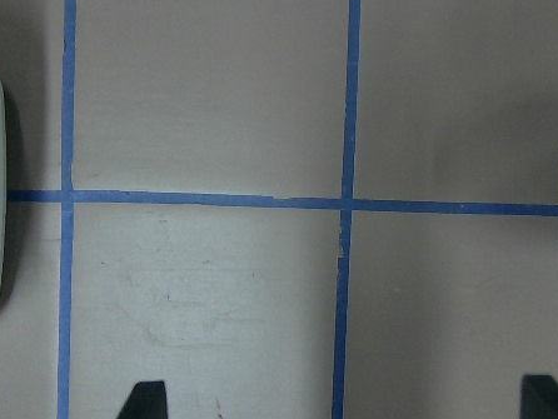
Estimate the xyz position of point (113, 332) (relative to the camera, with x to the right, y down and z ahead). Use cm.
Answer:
(-14.5, 10.7, 51.8)

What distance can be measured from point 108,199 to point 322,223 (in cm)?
18.7

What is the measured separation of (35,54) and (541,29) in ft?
1.428

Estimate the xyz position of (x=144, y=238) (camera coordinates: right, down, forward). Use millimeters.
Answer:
(-117, 25, 509)

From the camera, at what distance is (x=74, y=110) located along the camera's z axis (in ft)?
1.638

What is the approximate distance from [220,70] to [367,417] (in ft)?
1.090

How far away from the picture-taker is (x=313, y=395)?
523 millimetres

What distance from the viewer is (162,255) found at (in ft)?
1.676

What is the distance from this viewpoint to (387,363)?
1.708 ft

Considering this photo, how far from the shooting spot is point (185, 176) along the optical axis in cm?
50.4

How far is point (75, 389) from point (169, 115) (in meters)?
0.255

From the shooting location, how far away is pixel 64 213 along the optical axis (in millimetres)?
508

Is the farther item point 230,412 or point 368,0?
point 230,412

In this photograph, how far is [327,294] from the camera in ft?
1.686

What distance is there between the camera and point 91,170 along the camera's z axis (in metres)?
0.504

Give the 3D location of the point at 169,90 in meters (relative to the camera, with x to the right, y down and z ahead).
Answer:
(-0.094, -0.102, 0.497)

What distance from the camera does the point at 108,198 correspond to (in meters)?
0.506

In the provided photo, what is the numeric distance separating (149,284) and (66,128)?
0.500ft

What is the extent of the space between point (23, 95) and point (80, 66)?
55mm
